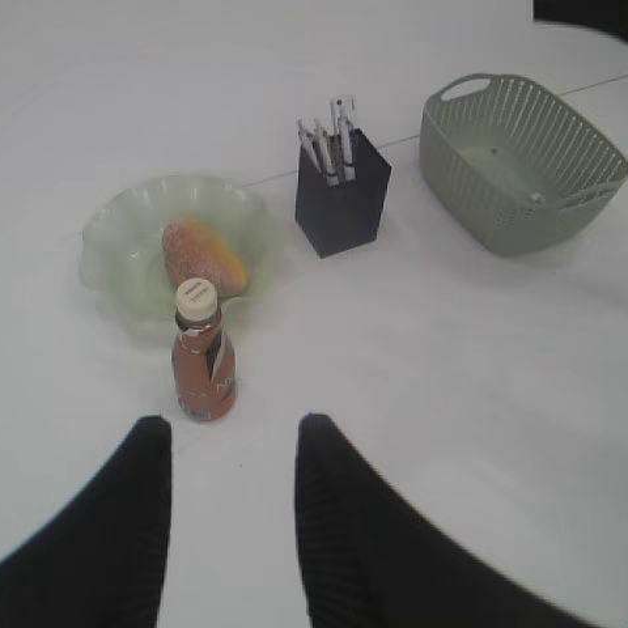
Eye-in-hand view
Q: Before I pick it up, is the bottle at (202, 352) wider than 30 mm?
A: Yep.
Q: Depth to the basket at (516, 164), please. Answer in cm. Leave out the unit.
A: 82.9
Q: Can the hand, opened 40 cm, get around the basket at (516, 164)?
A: Yep.
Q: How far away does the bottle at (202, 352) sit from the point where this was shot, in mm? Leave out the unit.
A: 539
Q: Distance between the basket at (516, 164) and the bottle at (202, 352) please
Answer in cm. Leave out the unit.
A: 53.3
